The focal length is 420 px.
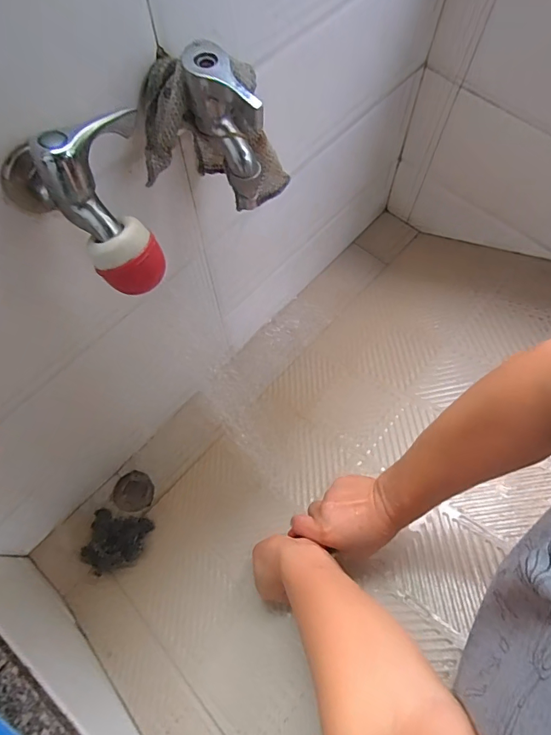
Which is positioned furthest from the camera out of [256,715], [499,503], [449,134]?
[449,134]

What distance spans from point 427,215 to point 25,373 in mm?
736

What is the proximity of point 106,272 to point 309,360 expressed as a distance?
47.8cm

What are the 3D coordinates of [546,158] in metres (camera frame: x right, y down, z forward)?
(0.380, -0.291, 0.605)

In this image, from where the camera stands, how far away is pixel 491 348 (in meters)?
0.630

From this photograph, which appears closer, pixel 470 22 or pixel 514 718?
pixel 514 718

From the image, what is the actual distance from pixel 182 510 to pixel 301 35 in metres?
0.587

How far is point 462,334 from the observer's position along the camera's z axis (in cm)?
66.6

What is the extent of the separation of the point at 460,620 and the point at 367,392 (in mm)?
321

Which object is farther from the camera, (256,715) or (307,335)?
(307,335)

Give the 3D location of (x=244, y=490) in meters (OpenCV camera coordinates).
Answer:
(-0.045, 0.179, 0.608)

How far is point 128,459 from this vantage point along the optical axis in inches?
26.18

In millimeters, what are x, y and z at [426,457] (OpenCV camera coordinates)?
(132, 79, 365)

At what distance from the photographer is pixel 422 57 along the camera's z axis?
2.030 ft

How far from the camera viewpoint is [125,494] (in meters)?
0.654

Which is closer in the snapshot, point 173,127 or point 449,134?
point 173,127

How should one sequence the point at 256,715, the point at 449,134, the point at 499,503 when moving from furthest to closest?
the point at 449,134
the point at 499,503
the point at 256,715

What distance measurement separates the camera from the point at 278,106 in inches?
19.13

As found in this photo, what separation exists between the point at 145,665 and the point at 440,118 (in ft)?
2.890

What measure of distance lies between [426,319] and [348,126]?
0.313m

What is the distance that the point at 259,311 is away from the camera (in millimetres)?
711

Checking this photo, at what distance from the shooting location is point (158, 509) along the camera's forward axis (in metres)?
0.638

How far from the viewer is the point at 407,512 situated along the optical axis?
16.17 inches
